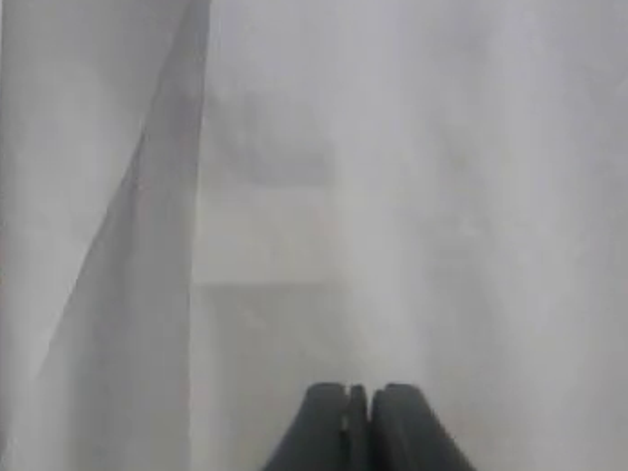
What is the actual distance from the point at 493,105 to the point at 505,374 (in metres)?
0.207

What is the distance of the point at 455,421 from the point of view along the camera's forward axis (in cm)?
69.0

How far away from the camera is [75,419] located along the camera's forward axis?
2.285 ft

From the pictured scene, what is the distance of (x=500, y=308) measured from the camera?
2.226 feet

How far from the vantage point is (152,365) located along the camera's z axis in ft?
2.262

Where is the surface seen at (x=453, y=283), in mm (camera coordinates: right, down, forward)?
(107, 37, 677)

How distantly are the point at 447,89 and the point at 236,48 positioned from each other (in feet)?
0.520

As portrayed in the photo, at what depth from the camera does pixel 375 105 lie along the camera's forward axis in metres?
0.664

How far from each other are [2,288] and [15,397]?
81mm

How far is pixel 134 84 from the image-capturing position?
2.118 feet

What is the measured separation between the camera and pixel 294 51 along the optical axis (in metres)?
0.659

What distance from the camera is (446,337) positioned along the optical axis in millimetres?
682

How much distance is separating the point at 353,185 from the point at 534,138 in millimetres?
141

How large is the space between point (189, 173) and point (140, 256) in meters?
0.073

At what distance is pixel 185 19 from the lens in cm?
66.1

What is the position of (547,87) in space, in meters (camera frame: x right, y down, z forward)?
(0.175, -0.111, 0.660)

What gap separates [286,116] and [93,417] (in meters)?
0.273

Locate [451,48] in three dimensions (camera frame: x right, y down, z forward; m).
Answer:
(0.102, -0.139, 0.659)
